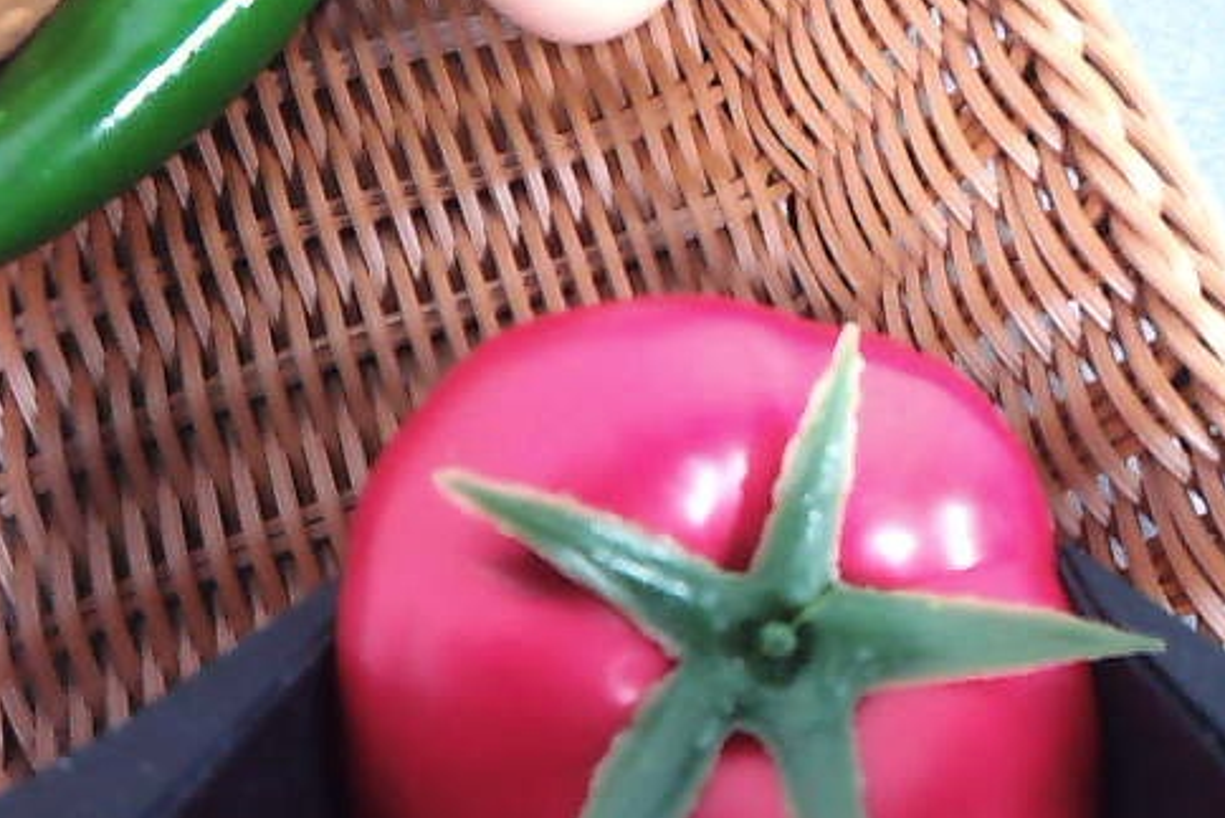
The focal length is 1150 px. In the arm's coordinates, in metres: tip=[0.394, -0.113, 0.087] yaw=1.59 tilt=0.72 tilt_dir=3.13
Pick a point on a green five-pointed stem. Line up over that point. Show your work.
Green five-pointed stem: at (780, 647)
Where the gripper would land: (732, 589)
Error right in the image: about 0.003 m
Error up in the image: about -0.008 m
Image right, in the arm's axes = (cos(yaw), sin(yaw)) = (cos(1.59), sin(1.59)) = (-0.019, 1.000)
Image up, in the arm's axes = (-sin(yaw), cos(yaw)) = (-1.000, -0.019)
Move = error right * image right + error up * image up = 0.003 * (-0.019, 1.000) + (-0.008) * (-1.000, -0.019) = (0.008, 0.003) m
Target = tip + move = (0.394, -0.113) + (0.008, 0.003) = (0.402, -0.110) m
Length of the move = sqrt(0.008^2 + 0.003^2) = 0.009 m
Lined up before the move (within 0.02 m)? 0.009 < 0.02, so yes
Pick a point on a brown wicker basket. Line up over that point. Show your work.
Brown wicker basket: at (887, 120)
Where the gripper would land: (732, 589)
Error right in the image: about 0.024 m
Error up in the image: about 0.070 m
Image right, in the arm's axes = (cos(yaw), sin(yaw)) = (cos(1.59), sin(1.59)) = (-0.019, 1.000)
Image up, in the arm's axes = (-sin(yaw), cos(yaw)) = (-1.000, -0.019)
Move = error right * image right + error up * image up = 0.024 * (-0.019, 1.000) + 0.070 * (-1.000, -0.019) = (-0.070, 0.023) m
Target = tip + move = (0.394, -0.113) + (-0.070, 0.023) = (0.324, -0.090) m
Length of the move = sqrt((-0.070)^2 + 0.023^2) = 0.074 m
Lined up before the move (within 0.02 m)? 0.074 >= 0.02, so no
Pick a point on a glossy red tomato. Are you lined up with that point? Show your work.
Glossy red tomato: at (492, 677)
Where the gripper would land: (732, 589)
Error right in the image: about -0.019 m
Error up in the image: about -0.011 m
Image right, in the arm's axes = (cos(yaw), sin(yaw)) = (cos(1.59), sin(1.59)) = (-0.019, 1.000)
Image up, in the arm's axes = (-sin(yaw), cos(yaw)) = (-1.000, -0.019)
Move = error right * image right + error up * image up = -0.019 * (-0.019, 1.000) + (-0.011) * (-1.000, -0.019) = (0.011, -0.019) m
Target = tip + move = (0.394, -0.113) + (0.011, -0.019) = (0.405, -0.132) m
Length of the move = sqrt(0.011^2 + (-0.019)^2) = 0.022 m
Lined up (within 0.02 m)? 0.022 >= 0.02, so no
